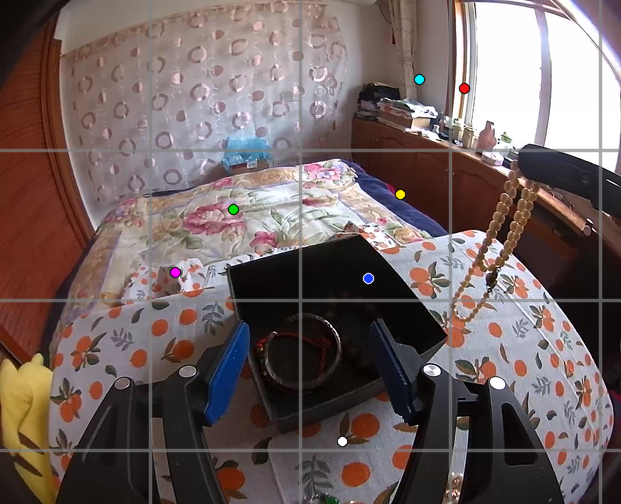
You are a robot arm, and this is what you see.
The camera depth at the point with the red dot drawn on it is 118.2 centimeters.
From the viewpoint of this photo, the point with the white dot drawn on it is 13.7 centimeters away.
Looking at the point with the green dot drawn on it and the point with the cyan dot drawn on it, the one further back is the point with the cyan dot drawn on it.
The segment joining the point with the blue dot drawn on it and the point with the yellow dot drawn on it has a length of 165.8 centimeters.
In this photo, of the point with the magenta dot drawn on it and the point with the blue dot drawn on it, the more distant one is the point with the magenta dot drawn on it.
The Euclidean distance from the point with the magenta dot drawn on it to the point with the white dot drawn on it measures 55.0 centimeters.
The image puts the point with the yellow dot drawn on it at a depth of 165.7 centimeters.
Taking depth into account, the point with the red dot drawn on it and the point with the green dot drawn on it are 191.7 centimeters apart.
